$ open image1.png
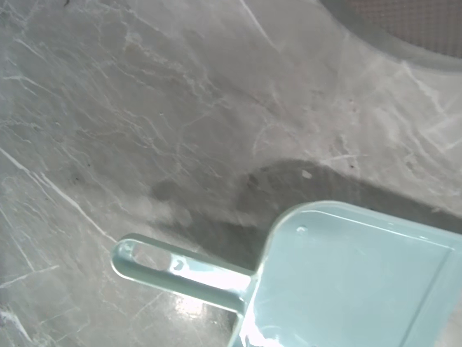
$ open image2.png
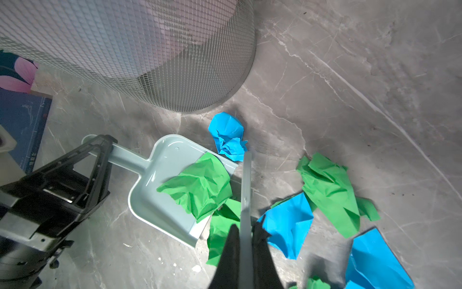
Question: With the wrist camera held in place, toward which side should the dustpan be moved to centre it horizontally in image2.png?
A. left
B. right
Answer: B

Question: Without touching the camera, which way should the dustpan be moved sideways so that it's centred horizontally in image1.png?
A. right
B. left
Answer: B

